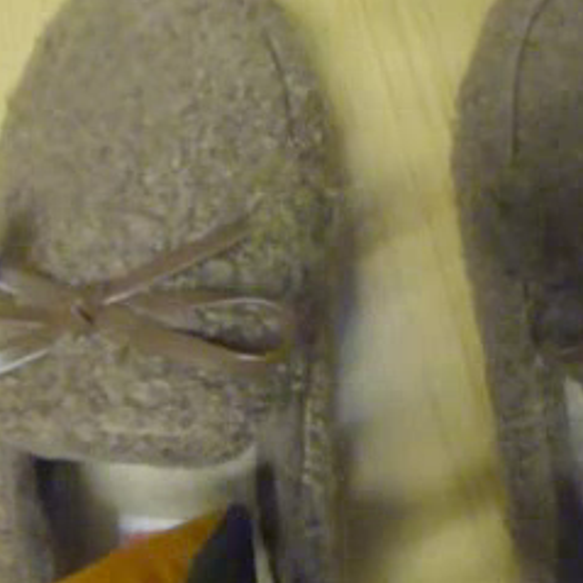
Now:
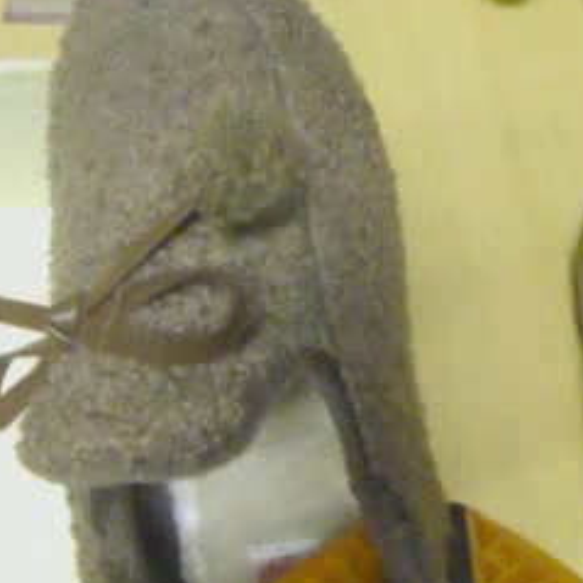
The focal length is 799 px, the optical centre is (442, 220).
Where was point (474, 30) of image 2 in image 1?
out of view
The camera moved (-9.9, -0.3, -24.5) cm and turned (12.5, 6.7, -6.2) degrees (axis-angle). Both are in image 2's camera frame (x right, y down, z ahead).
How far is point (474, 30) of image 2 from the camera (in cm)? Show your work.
Match in image 1: out of view, so can't triangulate
Estimated depth ≈ 52.8 cm
